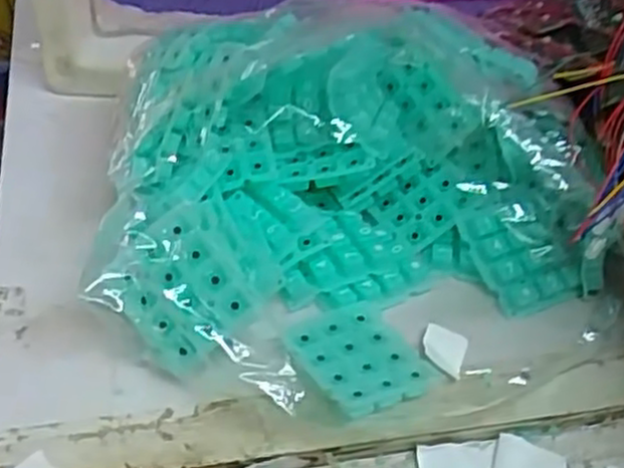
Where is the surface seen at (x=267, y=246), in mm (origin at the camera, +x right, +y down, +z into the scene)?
(-21, 6, 374)

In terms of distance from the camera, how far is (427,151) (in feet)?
1.37

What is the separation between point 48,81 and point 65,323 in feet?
0.70

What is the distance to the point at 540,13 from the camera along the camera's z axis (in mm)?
478

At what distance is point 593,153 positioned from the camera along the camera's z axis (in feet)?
1.28

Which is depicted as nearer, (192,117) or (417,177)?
(192,117)

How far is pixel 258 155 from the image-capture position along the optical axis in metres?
0.40

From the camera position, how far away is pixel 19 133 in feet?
1.66

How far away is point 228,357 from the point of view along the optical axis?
32.9 cm

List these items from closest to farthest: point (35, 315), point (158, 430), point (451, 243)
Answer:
point (158, 430)
point (35, 315)
point (451, 243)

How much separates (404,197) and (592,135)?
0.321 feet

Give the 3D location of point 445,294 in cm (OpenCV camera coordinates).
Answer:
(6.6, 3.0, 39.6)

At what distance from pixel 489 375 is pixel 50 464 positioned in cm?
19.2

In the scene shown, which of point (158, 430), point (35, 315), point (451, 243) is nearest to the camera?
point (158, 430)

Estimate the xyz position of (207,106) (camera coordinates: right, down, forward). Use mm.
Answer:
(-50, -61, 383)

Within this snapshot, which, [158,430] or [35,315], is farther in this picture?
[35,315]

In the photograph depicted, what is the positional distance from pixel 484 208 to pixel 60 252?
0.705 ft

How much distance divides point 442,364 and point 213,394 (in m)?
0.10

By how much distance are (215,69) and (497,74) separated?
14.5cm

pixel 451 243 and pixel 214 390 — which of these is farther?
pixel 451 243

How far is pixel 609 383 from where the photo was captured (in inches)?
14.41

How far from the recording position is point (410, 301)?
39.0 centimetres

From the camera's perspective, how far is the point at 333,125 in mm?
394
